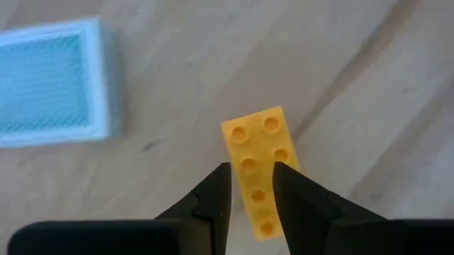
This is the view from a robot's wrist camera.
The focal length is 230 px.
Q1. What's the lateral misalignment of the yellow brick at pixel (259, 170) relative to the jaws? (Unit: cm)
A1. right 0.5 cm

Q2. How far from the camera would you say the yellow brick at pixel (259, 170) is? (Unit: cm)
A2. 11.5 cm

